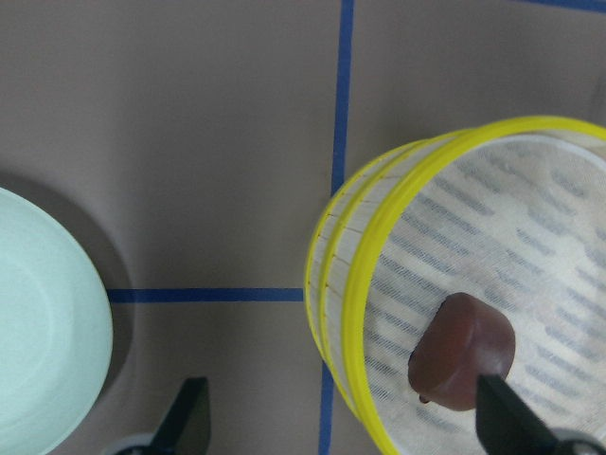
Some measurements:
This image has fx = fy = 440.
> The plate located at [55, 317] — left of the gripper or not? Return a boolean.
true
> Checking: how far is the plate from my camera right now in millimetres? Digits only.
303
